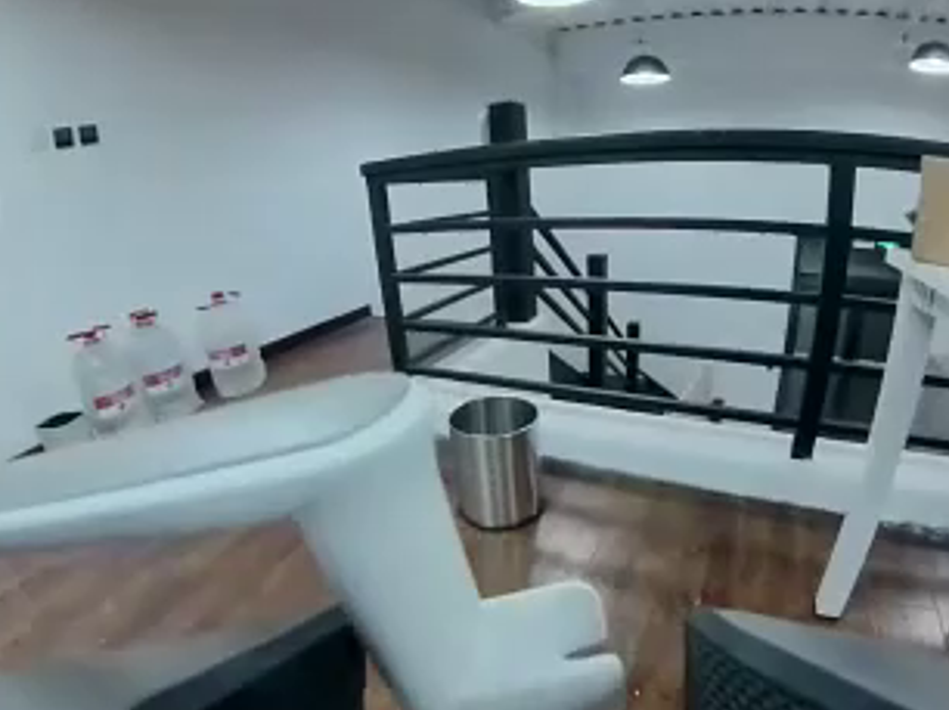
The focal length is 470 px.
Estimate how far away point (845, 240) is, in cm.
100.3
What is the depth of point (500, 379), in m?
1.639
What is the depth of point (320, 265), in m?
3.006
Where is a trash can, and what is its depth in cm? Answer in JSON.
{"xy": [497, 469], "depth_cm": 117.8}
